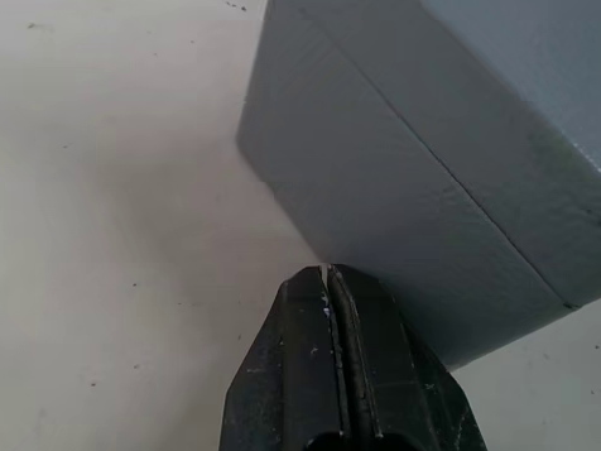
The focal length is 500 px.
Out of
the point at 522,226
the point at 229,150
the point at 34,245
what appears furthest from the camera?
the point at 229,150

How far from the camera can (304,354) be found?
0.067m

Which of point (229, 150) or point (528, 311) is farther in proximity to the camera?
point (229, 150)

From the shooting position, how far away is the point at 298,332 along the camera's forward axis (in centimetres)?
7.1

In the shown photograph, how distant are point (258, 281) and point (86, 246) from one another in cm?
3.4

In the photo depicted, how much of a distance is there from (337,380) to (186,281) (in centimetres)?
4.2

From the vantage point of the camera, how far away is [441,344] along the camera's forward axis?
0.080 m

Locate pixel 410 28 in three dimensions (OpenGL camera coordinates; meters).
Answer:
(0.015, 0.026, -0.068)

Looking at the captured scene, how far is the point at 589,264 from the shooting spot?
0.204 feet

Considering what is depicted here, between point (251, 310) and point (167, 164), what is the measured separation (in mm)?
38

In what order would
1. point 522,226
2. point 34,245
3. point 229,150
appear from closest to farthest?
point 522,226 < point 34,245 < point 229,150

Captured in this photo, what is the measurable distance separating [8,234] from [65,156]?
0.82 inches

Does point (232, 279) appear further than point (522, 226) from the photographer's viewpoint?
Yes

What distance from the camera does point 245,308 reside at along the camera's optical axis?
0.315 ft

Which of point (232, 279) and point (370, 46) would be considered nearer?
point (370, 46)

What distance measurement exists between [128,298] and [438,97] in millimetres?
63

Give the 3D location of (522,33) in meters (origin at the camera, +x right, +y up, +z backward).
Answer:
(0.030, 0.026, -0.069)

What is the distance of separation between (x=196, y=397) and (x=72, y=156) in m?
0.057

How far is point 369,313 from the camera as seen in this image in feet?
0.244

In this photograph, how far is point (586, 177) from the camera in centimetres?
6.1

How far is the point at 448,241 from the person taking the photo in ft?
0.241

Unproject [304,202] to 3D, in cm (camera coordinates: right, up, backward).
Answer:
(0.1, 0.5, -10.2)

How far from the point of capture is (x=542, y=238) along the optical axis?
0.064 meters
